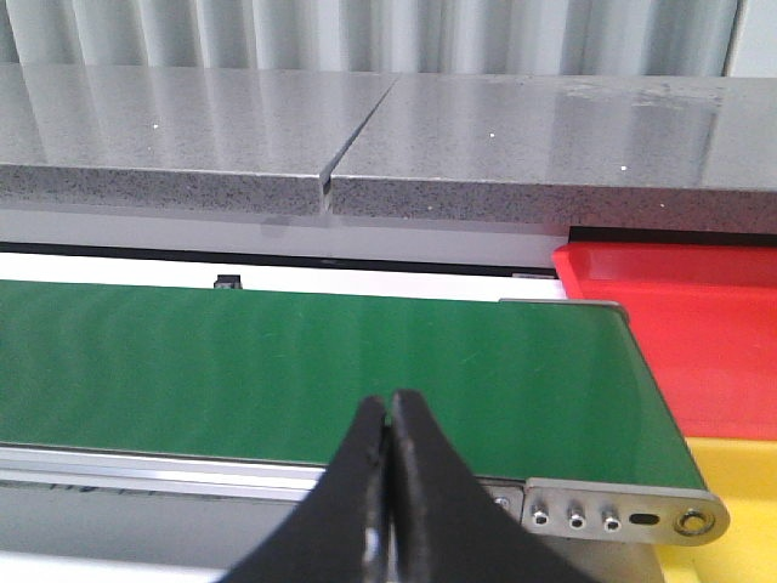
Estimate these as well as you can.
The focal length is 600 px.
In the left-right direction, the yellow tray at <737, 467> is displaced from the claw by 7.3 inches right.
Only counting the approach direction, the yellow tray is forward of the fingertip plane by 6.7 inches.
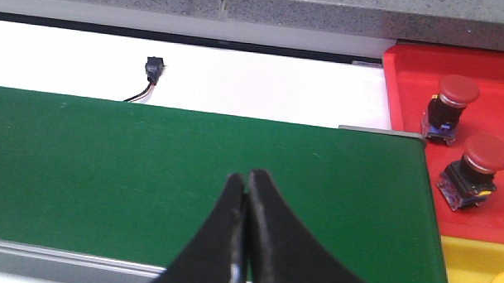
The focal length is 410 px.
In the left-right direction, the yellow tray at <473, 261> is displaced from the claw by 7.6 inches right.
Only counting the approach direction, the red button at <458, 88> is forward of the fingertip plane by 11.2 inches.
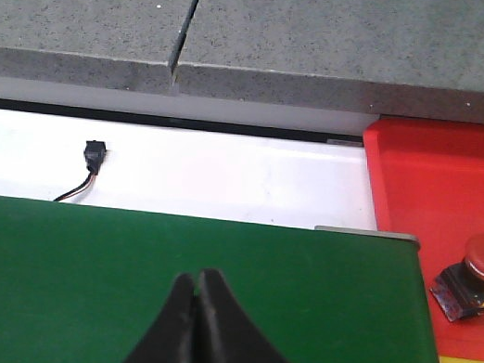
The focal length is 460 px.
In the left-right direction, the red button is displaced from the claw by 8.2 inches right.
Only counting the approach direction, the red button is forward of the fingertip plane by 8.1 inches.
